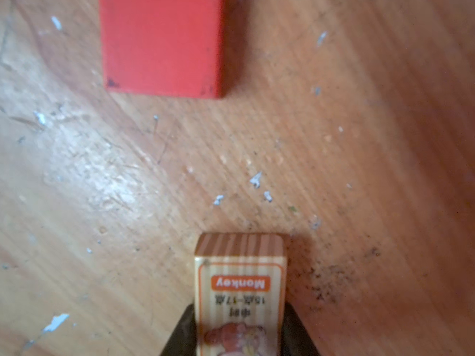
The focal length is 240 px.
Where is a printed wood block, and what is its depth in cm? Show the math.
Location: (239, 286)
Opposite edges: (195, 317), (282, 317)
Apparent span = 282 - 195 = 87 px
True span: about 2.9 cm
Depth = focal length * true span / apparent span = 240 * 2.9 / 87 = 8.0 cm
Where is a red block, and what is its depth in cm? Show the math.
Location: (162, 32)
Opposite edges: (101, 33), (222, 33)
Apparent span = 222 - 101 = 121 px
True span: about 3.0 cm
Depth = focal length * true span / apparent span = 240 * 3.0 / 121 = 6.0 cm
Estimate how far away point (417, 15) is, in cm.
7.3
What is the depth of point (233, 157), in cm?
8.3
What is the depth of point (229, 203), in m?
0.087
